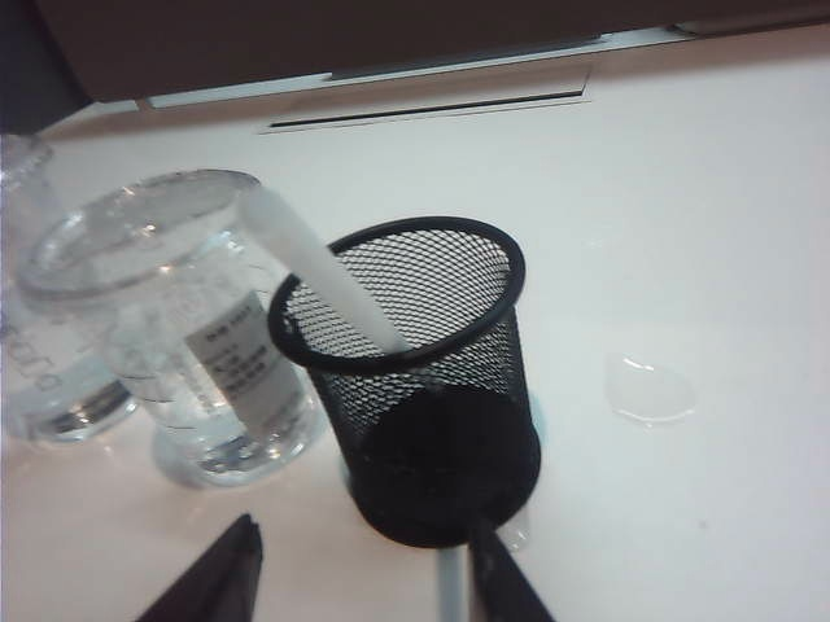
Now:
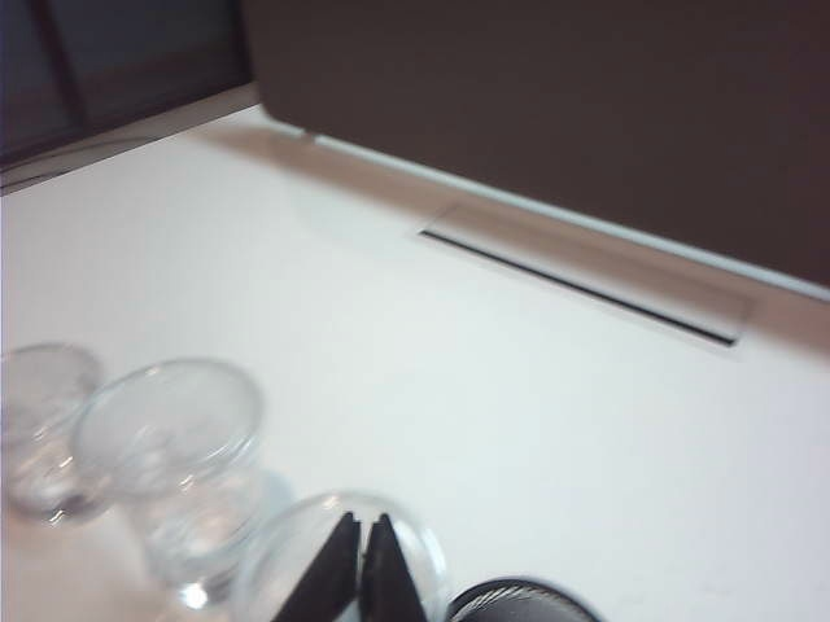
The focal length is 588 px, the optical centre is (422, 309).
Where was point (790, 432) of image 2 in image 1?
[645, 124]
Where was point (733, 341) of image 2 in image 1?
[582, 92]
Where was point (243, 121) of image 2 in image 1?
[79, 117]
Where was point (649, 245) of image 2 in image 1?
[489, 65]
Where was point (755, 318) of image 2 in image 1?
[596, 73]
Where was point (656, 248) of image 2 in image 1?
[496, 64]
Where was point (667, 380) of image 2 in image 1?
[524, 133]
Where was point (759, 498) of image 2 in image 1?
[627, 170]
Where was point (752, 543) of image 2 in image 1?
[628, 197]
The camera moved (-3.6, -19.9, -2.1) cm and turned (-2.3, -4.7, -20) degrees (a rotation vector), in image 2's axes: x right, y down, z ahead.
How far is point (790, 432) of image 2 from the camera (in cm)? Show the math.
In image 1: (645, 124)
Lens distortion: small
With the camera's turn undone = (645, 124) rotated by (2.3, 4.7, 20) degrees = (762, 191)
Disparity in y = 191 - 432 = -241 px
Pixels from centre = 191 - 309 = -118 px
Depth = (focal length × move down - pixels from centre × move ahead) / disparity = (588 × (-19.9) - (-118) × (-2.1)) / (-241) = (-11701.2 - 247.8) / (-241) = -11949 / (-241) = 49.6 cm
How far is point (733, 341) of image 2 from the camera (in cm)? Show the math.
In image 1: (582, 92)
Lens distortion: small
With the camera's turn undone = (582, 92) rotated by (2.3, 4.7, 20) degrees = (709, 138)
Disparity in y = 138 - 341 = -203 px
Pixels from centre = 138 - 309 = -171 px
Depth = (focal length × move down - pixels from centre × move ahead) / disparity = (588 × (-19.9) - (-171) × (-2.1)) / (-203) = (-11701.2 - 359.1) / (-203) = -12060.3 / (-203) = 59.4 cm
